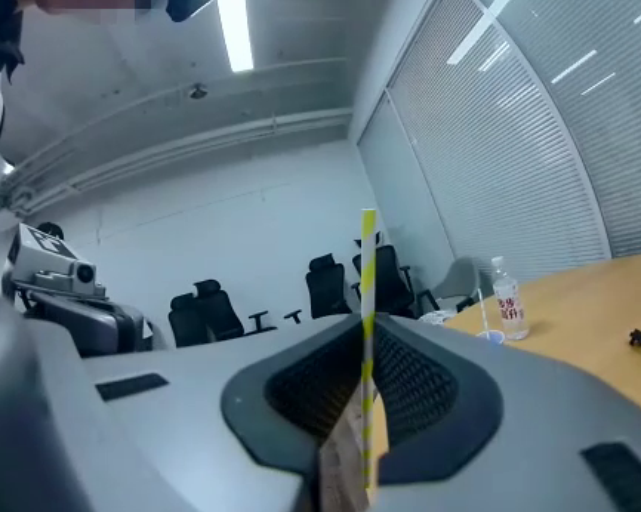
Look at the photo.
the point at (453, 274) depth (metres)	1.44
true distance the point at (453, 274) to the straw at (367, 275) (metres)	1.62
line length the point at (394, 185) to the point at (250, 397) (metres)	2.34
camera range to the point at (250, 397) (metres)	0.07
straight-line distance the point at (391, 92) to the point at (176, 145) (metres)	2.43
